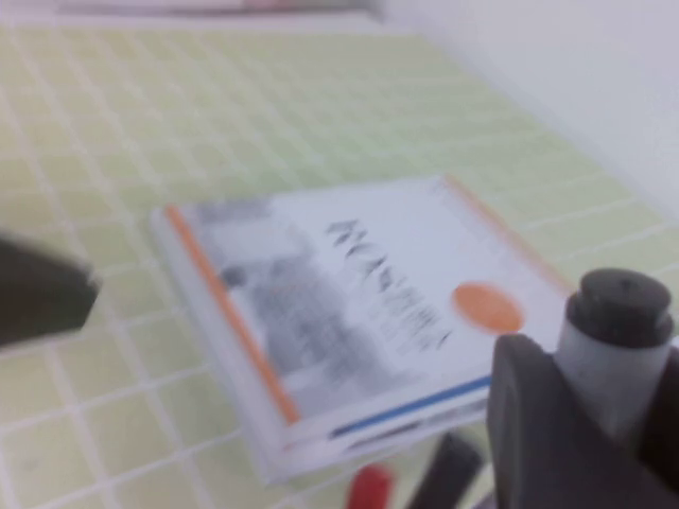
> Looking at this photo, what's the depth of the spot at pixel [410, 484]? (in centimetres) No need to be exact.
36
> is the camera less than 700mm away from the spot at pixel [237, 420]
yes
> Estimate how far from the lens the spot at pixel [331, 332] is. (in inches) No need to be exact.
15
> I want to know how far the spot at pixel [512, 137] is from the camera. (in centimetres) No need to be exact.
76
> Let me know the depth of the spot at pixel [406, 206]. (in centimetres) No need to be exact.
51
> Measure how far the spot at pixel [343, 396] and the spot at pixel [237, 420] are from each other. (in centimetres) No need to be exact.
6
